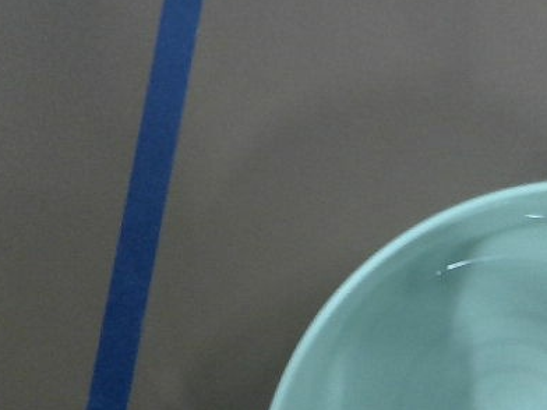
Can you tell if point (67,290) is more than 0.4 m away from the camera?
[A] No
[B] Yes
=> A
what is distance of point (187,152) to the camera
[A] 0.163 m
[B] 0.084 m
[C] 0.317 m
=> A
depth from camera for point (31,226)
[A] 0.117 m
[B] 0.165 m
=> B
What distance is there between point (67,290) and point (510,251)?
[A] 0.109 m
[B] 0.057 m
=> A
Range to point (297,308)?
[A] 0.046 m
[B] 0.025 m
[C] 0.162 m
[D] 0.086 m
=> C
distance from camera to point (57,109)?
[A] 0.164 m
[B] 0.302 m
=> A
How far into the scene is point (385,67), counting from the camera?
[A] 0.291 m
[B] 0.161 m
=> B
